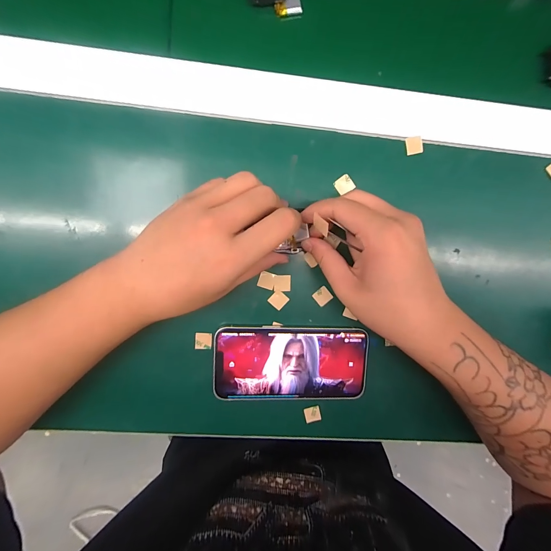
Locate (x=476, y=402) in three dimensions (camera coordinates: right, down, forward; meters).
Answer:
(0.159, 0.100, 0.226)

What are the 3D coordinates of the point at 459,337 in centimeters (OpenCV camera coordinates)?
(13.5, 4.5, 21.1)

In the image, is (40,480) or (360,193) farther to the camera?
(40,480)

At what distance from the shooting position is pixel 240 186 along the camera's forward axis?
20.1cm

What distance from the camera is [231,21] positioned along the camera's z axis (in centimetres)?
91.4

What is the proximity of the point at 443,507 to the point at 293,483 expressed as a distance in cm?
134.8

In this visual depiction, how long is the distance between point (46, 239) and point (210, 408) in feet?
0.721

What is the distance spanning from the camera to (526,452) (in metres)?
0.232

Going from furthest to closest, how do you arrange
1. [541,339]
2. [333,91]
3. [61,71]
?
[61,71], [333,91], [541,339]

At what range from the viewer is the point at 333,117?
654 millimetres

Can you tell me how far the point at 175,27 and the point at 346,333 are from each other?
1.096m

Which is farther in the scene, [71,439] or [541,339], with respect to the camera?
[71,439]

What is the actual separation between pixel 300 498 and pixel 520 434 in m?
0.191

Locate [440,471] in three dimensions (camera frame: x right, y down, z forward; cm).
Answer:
(68.2, 80.9, 118.4)

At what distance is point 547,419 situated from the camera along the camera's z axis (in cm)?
22.0

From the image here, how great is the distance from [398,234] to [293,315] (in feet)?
0.414

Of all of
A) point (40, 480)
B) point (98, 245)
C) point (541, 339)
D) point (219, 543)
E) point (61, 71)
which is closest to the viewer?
point (219, 543)

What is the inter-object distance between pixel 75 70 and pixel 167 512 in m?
1.242

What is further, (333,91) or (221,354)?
(333,91)

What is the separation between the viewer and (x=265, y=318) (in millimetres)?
274

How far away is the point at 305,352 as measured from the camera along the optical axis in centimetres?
27.2

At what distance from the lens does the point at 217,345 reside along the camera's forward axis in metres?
0.262

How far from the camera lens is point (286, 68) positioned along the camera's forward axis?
1001mm
